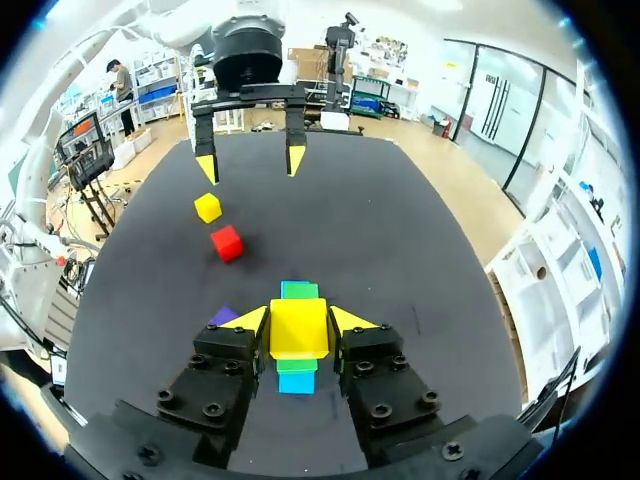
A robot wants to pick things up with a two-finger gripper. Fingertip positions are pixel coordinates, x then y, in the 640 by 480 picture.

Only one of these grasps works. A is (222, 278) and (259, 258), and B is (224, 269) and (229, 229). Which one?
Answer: B

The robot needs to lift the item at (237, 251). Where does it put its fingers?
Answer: [[211, 256], [245, 239]]

